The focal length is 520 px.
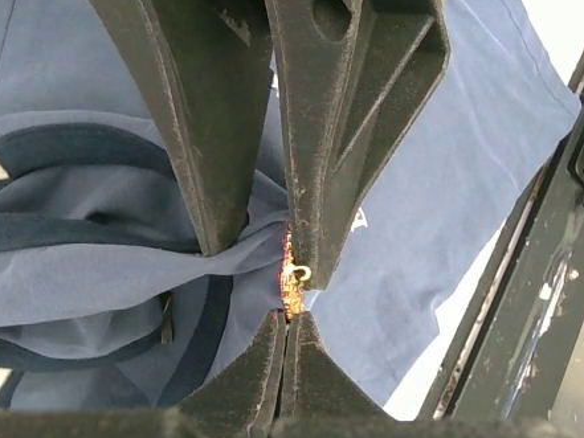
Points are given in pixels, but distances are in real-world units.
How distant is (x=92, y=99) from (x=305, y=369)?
0.726ft

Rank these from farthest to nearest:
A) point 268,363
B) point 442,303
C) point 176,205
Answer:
point 442,303
point 176,205
point 268,363

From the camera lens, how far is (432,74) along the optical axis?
0.496 ft

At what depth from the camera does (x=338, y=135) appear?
12.8cm

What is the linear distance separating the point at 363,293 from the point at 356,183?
0.719 feet

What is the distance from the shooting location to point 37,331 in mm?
228

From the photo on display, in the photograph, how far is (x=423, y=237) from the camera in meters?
0.392

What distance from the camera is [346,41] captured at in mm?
102

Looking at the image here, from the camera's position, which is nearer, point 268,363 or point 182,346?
point 268,363

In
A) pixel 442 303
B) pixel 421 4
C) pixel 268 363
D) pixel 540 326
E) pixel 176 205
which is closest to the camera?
pixel 268 363

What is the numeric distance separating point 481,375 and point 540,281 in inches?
4.55

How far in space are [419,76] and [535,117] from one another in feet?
1.217

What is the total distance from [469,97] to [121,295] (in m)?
0.347

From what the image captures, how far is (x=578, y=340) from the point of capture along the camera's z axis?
1.656 ft

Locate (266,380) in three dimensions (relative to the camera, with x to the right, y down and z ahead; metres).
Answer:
(-0.005, 0.029, 0.092)

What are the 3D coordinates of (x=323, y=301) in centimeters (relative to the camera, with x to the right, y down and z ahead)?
(2.1, 5.5, 34.3)

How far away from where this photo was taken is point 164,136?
0.451 feet

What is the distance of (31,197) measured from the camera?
0.239m

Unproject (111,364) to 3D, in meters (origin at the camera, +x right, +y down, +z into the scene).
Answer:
(-0.090, 0.073, 0.259)

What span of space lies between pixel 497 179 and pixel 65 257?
0.364 meters

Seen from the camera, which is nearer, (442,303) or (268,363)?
(268,363)

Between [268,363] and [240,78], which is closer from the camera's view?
[268,363]

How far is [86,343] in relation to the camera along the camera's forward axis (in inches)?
9.18
